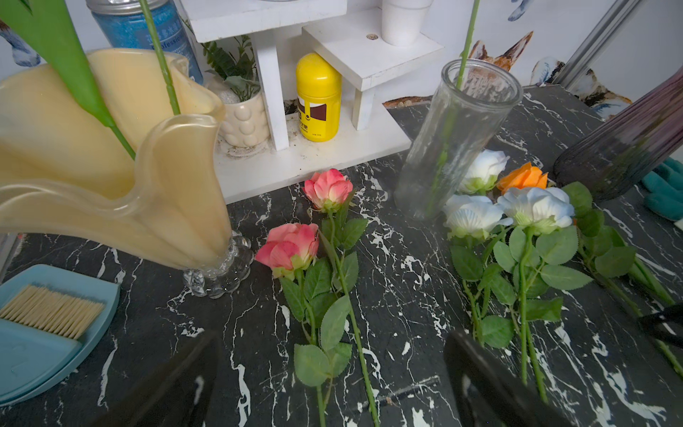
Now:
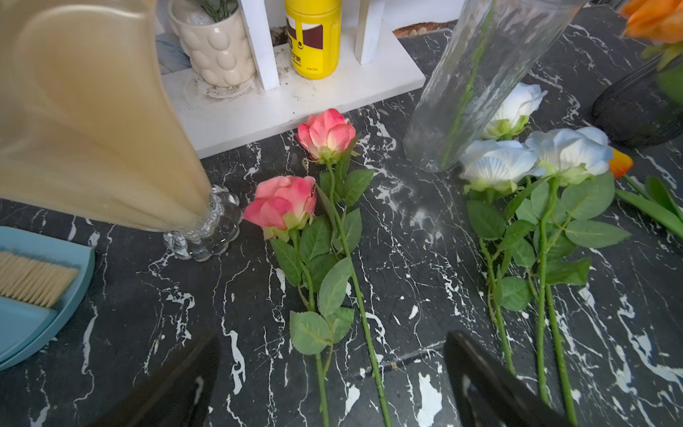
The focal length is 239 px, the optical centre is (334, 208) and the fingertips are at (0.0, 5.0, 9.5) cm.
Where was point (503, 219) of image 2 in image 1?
[481, 263]
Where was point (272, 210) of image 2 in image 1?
[281, 252]
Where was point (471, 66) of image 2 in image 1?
[443, 140]
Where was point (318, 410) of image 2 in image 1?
out of view
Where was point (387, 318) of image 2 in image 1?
[382, 354]
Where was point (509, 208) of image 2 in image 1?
[485, 253]
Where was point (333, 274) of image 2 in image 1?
[333, 310]
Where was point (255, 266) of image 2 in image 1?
[263, 303]
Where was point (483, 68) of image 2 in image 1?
[451, 143]
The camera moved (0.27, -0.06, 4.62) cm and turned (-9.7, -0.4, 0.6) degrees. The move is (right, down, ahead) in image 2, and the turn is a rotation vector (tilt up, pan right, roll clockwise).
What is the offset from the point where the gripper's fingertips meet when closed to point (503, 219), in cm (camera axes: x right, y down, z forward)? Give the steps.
In image 1: (481, 263)
Lens distortion: small
With the camera's turn undone = (481, 263) rotated by (9.7, 0.4, -0.6) degrees = (480, 220)
Disparity in x = 480 - 503 = -23 px
Pixels from centre = 480 - 334 = 146 px
Depth = (focal length * move right - pixels from centre * move ahead) / disparity = (239 * 0.27 - 146 * 4.62) / (-23) = (64.53 - 674.52) / (-23) = -609.99 / (-23) = 26.5 cm
Right of the camera = (x - centre x) * depth / focal length = (503 - 334) * 26.5 / 239 = 18.7 cm
Down from the camera = (y - centre y) * depth / focal length = (219 - 208) * 26.5 / 239 = 1.2 cm
From the fingertips = (right, down, depth) - fingertips = (18.7, 1.2, 26.5) - (0.0, 5.0, 9.5) = (18.7, -3.8, 17.0) cm
Between the fingers? no
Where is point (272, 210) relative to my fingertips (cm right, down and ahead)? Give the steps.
In image 1: (281, 252)
Lens distortion: small
With the camera's turn undone = (281, 252) rotated by (9.7, 0.4, -0.6) degrees = (284, 212)
Disparity in x = 284 - 272 = 12 px
Pixels from centre = 284 - 334 = -50 px
Depth = (focal length * move right - pixels from centre * move ahead) / disparity = (239 * 0.27 - (-50) * 4.62) / 12 = (64.53 - (-231)) / 12 = 295.53 / 12 = 24.6 cm
Right of the camera = (x - centre x) * depth / focal length = (272 - 334) * 24.6 / 239 = -6.4 cm
Down from the camera = (y - centre y) * depth / focal length = (210 - 208) * 24.6 / 239 = 0.2 cm
From the fingertips = (right, down, depth) - fingertips = (-6.4, 0.2, 24.6) - (0.0, 5.0, 9.5) = (-6.4, -4.8, 15.1) cm
Between the fingers? no
